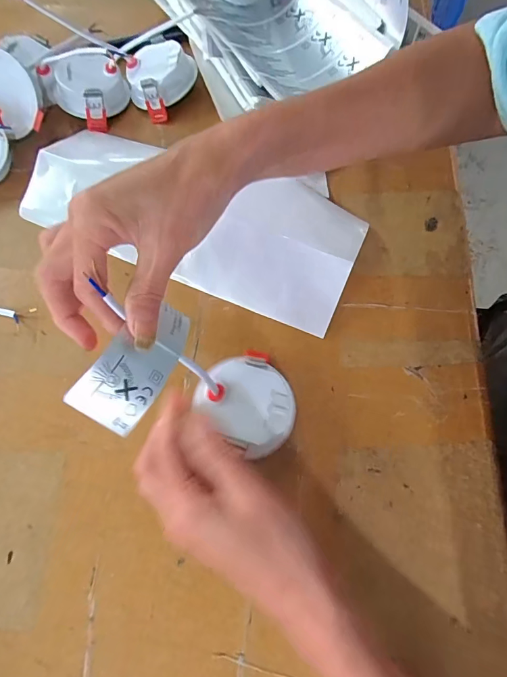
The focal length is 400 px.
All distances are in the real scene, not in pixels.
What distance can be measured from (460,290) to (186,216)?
0.23m

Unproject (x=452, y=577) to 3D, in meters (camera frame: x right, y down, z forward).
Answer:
(0.129, 0.155, 0.262)

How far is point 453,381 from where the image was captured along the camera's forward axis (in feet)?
1.00

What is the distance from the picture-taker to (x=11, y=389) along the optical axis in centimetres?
31.9

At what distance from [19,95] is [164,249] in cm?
29.2

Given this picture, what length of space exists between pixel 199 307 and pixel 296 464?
145 millimetres

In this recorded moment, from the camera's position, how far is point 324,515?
0.904ft

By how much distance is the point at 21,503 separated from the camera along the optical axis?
290mm

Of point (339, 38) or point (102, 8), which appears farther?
point (102, 8)

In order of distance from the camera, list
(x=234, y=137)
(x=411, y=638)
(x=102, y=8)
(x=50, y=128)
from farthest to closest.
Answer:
(x=102, y=8)
(x=50, y=128)
(x=411, y=638)
(x=234, y=137)

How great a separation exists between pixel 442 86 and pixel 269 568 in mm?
311

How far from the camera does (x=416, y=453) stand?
11.40 inches

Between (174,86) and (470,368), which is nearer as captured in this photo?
(470,368)

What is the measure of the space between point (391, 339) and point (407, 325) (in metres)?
0.02

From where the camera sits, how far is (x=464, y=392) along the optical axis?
301 mm

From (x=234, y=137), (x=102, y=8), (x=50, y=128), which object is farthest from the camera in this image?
(x=102, y=8)

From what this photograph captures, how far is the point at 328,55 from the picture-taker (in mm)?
364

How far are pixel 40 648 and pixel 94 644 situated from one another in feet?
0.11

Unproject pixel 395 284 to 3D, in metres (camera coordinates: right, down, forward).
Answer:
(0.117, -0.045, 0.334)

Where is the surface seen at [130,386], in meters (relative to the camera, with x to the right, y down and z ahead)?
(-0.068, 0.027, 0.223)

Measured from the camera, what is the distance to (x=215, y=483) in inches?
8.68

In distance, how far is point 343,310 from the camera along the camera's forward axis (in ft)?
1.08

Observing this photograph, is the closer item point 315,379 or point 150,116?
point 315,379
